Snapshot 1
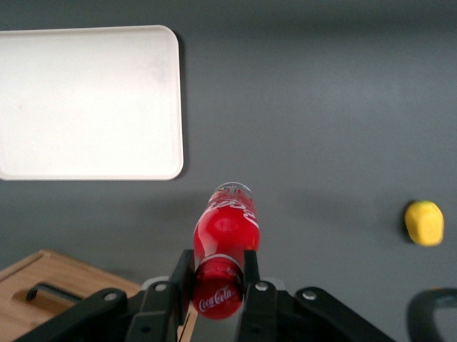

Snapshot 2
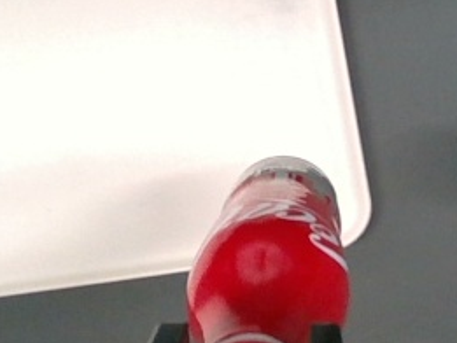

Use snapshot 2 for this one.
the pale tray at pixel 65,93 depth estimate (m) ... 0.50
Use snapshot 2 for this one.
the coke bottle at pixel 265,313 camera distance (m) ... 0.19
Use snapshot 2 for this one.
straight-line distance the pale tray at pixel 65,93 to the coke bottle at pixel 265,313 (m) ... 0.35
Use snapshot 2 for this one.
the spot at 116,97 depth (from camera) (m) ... 0.50
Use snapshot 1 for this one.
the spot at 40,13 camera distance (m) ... 0.48
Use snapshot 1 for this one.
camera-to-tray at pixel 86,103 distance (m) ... 0.50
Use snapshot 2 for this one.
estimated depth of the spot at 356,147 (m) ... 0.48
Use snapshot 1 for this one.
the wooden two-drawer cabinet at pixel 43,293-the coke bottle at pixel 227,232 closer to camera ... coke bottle
